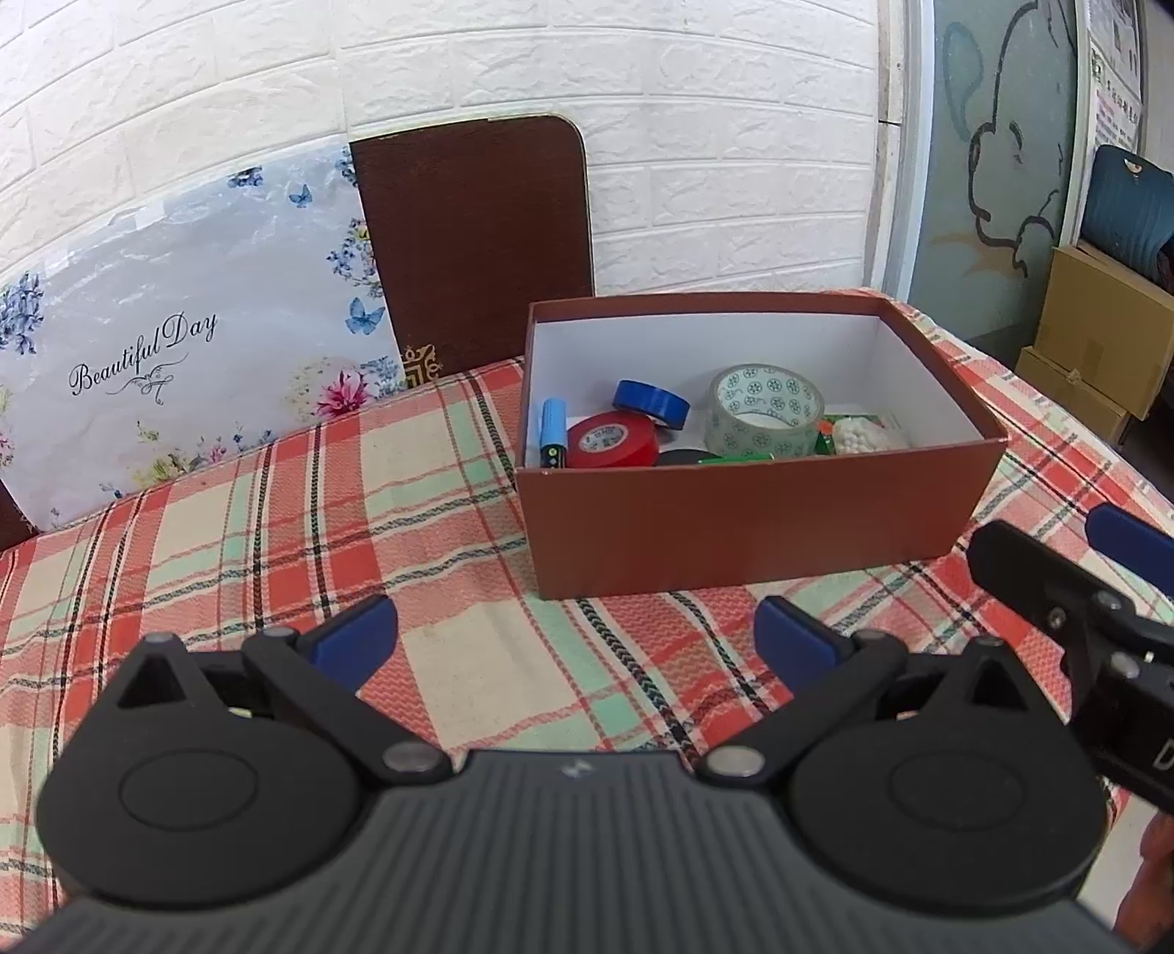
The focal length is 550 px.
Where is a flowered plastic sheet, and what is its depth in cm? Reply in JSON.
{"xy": [184, 353], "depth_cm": 38.3}
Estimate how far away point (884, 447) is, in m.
0.308
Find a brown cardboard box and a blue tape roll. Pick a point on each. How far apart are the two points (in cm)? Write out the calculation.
Brown cardboard box: pixel (756, 529), depth ≈ 26.9 cm
Blue tape roll: pixel (651, 403), depth ≈ 37.1 cm
Difference in the image plane ≈ 8.6 cm
Depth difference = 37.1 - 26.9 = 10.2 cm
Distance = √(difference in the image plane² + depth difference²) = √(8.6² + 10.2²) = 13.3 cm
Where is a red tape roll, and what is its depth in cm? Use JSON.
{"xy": [613, 441], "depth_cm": 36.7}
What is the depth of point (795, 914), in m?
0.035
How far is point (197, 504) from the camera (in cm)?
38.4
